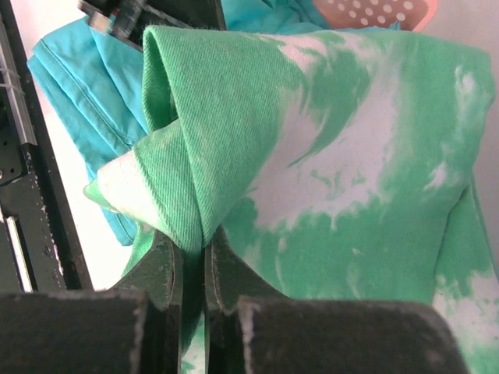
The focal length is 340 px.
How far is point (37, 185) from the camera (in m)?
0.436
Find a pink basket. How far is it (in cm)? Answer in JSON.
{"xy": [365, 17], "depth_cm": 34.3}
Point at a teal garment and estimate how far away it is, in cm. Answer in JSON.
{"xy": [85, 66], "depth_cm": 30.1}
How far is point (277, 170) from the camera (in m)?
0.137
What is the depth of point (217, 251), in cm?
10.1
